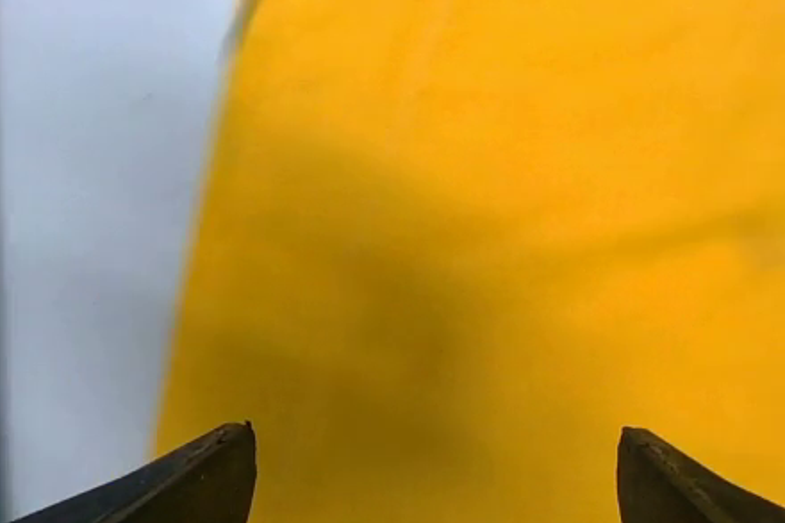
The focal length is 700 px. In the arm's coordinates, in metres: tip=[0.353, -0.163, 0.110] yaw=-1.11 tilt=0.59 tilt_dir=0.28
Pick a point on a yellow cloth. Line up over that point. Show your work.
Yellow cloth: pixel (555, 186)
Where the gripper would land: (409, 330)
Gap right in the image ≈ 0.047 m
Gap up in the image ≈ 0.048 m
Image right, in the arm's axes = (cos(yaw), sin(yaw)) = (cos(-1.11), sin(-1.11)) = (0.445, -0.896)
Image up, in the arm's axes = (-sin(yaw), cos(yaw)) = (0.896, 0.445)
Move = gap right × image right + gap up × image up = 0.047 × (0.445, -0.896) + 0.048 × (0.896, 0.445) = (0.064, -0.021) m
Goal = tip + move = (0.353, -0.163) + (0.064, -0.021) = (0.417, -0.184) m
Length of the move = √(0.064² + (-0.021)²) = 0.067 m
Already lined up (within 0.02 m)? 0.067 ≥ 0.02, so no
